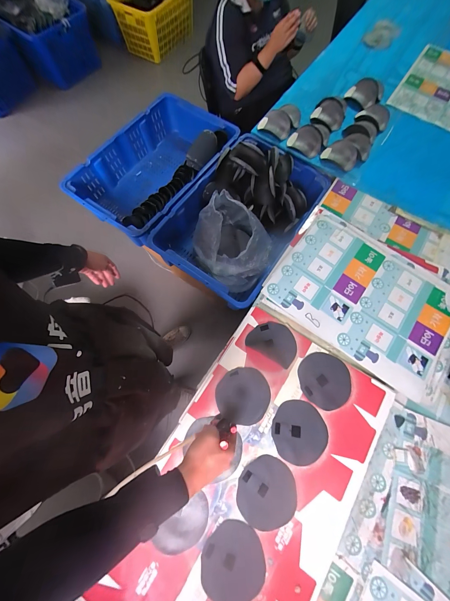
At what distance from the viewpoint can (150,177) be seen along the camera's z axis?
1157 millimetres

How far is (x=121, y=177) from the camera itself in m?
1.142

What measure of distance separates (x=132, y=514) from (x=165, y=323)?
4.581 feet

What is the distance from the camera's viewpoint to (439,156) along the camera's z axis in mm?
1026

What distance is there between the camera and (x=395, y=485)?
2.124 feet

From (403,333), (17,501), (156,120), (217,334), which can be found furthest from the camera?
(217,334)

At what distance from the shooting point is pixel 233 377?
2.334 feet

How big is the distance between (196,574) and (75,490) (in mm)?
373

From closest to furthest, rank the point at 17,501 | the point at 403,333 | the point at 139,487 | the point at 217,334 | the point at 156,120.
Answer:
the point at 17,501
the point at 139,487
the point at 403,333
the point at 156,120
the point at 217,334

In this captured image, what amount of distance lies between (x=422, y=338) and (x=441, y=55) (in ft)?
5.524

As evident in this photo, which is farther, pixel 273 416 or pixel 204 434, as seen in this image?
pixel 273 416

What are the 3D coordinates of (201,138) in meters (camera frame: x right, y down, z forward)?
(-0.102, -0.697, 0.996)

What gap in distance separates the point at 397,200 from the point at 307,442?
0.969 meters

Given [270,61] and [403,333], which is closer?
[403,333]

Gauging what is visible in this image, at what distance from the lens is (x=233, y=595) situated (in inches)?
22.74

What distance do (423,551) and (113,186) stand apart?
1627mm

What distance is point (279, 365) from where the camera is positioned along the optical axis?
71.5 cm

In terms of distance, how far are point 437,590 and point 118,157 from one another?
1749 mm

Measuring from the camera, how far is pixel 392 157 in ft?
3.324

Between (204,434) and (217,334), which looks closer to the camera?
(204,434)

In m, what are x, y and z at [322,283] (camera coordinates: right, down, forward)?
(0.327, -0.061, 0.803)

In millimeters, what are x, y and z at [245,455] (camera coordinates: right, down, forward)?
(53, 402, 649)

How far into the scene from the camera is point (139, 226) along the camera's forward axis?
873mm
